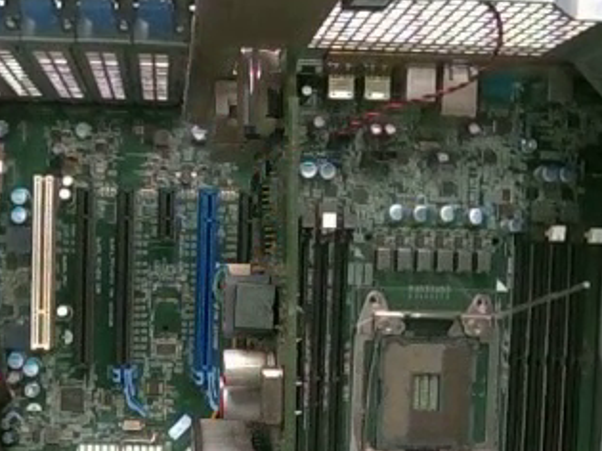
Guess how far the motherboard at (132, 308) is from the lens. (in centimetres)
37.3 centimetres
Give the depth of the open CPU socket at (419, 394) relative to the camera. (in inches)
15.6 inches
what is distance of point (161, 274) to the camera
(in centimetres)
37.7 centimetres
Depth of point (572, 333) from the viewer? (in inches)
16.2 inches
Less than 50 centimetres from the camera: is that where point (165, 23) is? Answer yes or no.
yes
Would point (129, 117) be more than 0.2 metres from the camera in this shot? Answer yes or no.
yes
